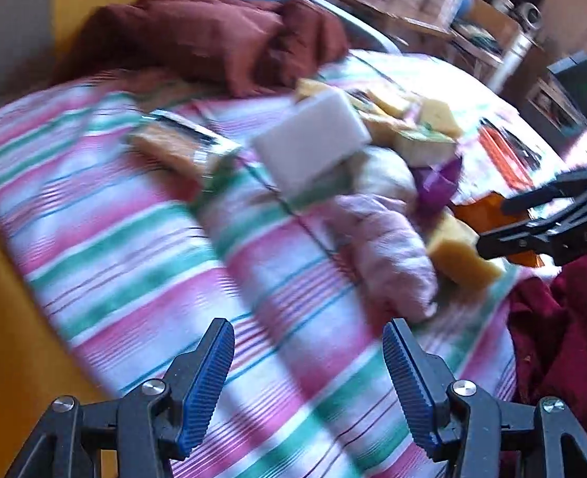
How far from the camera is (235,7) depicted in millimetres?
346

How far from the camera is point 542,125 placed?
1.810 meters

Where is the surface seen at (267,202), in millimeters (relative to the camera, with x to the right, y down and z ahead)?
(-21, -30, 264)

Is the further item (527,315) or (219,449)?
(527,315)

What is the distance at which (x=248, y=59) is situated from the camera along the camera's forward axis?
345 mm

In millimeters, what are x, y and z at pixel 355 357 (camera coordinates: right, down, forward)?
(41, 79, 204)

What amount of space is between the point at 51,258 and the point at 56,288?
0.084ft

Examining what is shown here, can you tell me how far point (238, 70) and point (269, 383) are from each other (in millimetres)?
322

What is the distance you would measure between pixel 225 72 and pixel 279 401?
1.050 feet

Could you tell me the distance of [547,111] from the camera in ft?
5.989

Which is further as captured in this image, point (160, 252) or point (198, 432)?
point (160, 252)

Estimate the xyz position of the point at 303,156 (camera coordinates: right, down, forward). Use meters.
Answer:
(0.008, -0.068, 0.263)

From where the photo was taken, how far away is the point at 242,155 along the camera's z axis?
0.947ft

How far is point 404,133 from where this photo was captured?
301 mm

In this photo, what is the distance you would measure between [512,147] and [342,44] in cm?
35.8

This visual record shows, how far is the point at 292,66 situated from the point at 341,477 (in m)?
0.432

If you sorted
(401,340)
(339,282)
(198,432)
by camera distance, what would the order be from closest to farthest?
1. (198,432)
2. (401,340)
3. (339,282)

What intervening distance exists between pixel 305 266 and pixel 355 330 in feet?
0.195

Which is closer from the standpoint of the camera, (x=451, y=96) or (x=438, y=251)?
(x=438, y=251)

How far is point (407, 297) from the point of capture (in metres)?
0.219

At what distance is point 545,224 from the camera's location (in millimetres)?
171

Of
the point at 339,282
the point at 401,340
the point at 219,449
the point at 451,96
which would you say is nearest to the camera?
the point at 401,340

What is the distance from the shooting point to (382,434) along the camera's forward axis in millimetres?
175
